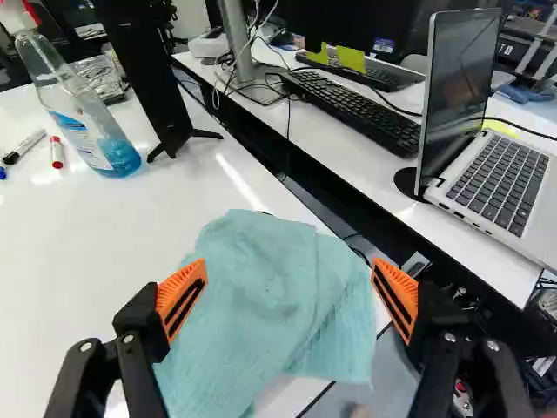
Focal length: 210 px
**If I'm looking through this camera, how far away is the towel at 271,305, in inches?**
8.0in.

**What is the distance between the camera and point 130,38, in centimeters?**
23.6cm.

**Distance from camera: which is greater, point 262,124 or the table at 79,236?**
Point 262,124.

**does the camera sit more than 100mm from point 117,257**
Yes.

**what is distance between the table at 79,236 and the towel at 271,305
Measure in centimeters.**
30.4cm.

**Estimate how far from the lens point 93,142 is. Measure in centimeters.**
31.5cm.

